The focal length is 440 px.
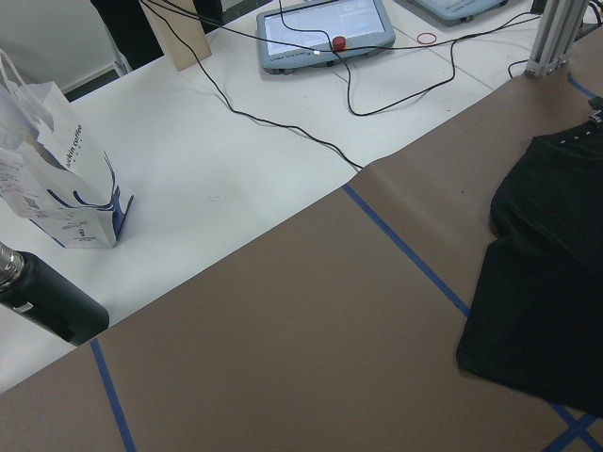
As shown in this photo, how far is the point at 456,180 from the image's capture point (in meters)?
0.624

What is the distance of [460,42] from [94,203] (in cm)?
80.5

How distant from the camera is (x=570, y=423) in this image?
0.439m

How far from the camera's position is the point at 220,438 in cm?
48.4

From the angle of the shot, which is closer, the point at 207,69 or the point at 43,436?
the point at 43,436

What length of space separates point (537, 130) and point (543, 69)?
4.41 inches

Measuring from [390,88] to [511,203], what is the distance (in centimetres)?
43.0

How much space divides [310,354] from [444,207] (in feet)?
0.886

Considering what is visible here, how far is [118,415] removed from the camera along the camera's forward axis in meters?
0.514

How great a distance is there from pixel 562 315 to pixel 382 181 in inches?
11.12

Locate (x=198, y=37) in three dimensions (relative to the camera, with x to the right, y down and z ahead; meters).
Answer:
(-0.239, -0.442, 1.012)

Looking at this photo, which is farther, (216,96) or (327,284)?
(216,96)

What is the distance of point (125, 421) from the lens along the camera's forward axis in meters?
0.510

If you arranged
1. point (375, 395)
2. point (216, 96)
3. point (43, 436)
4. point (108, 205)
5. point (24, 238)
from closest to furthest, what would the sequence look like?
point (375, 395) < point (43, 436) < point (108, 205) < point (24, 238) < point (216, 96)

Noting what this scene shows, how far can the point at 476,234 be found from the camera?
0.574 m

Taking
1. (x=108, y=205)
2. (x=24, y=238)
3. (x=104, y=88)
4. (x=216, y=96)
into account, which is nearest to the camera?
(x=108, y=205)

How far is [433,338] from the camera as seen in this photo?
1.664 feet

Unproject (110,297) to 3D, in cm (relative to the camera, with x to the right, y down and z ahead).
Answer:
(-31.7, 11.4, 72.5)

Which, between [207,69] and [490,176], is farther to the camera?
[207,69]

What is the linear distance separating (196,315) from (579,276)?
0.473 metres

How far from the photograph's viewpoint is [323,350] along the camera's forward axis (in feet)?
1.701

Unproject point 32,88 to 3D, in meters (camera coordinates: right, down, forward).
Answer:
(-0.363, -0.188, 0.588)

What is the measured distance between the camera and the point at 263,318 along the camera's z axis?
552mm
